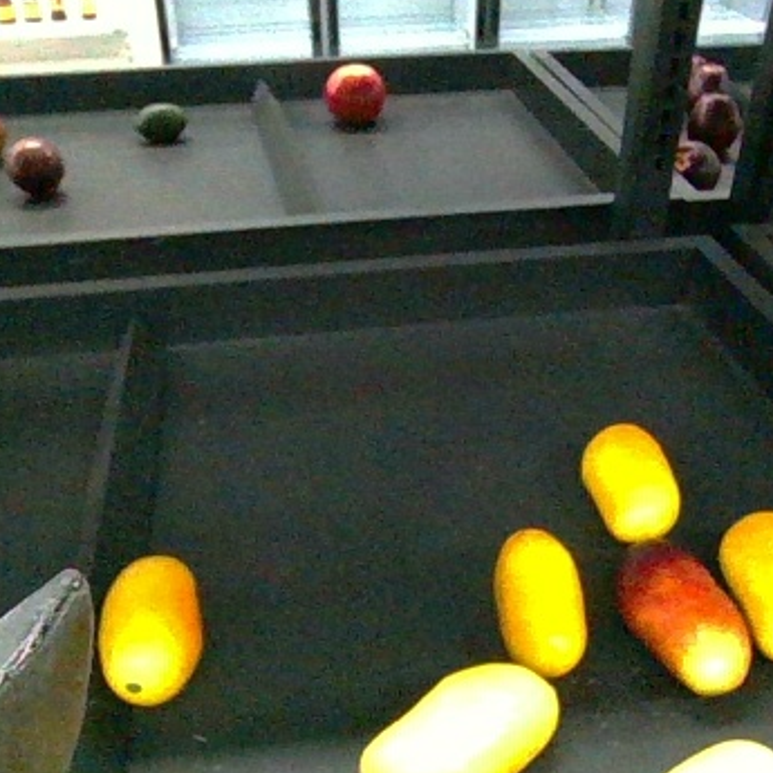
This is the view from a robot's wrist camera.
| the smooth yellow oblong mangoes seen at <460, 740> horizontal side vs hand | right |
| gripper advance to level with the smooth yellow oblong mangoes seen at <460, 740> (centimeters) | 26 |
